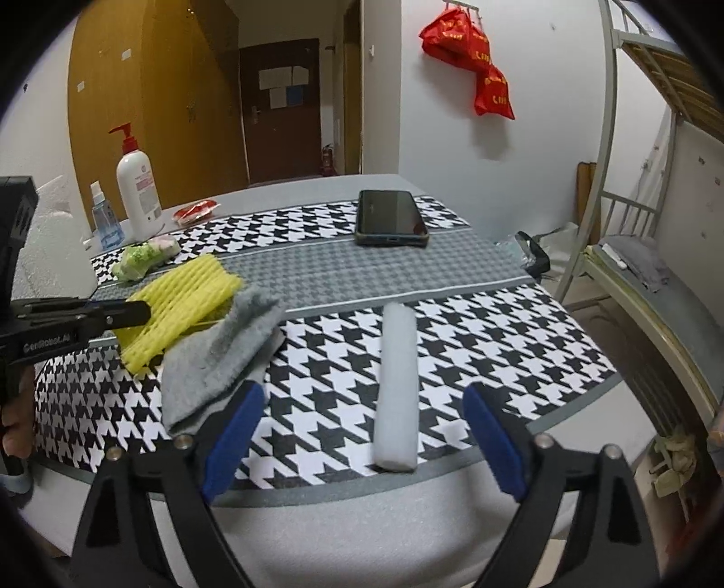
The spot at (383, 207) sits 33.2 cm from the camera.
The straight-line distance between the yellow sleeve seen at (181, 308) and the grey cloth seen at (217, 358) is 6.2 cm.
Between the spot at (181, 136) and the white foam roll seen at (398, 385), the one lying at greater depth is the spot at (181, 136).
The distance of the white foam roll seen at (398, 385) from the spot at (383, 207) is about 25.5 cm.
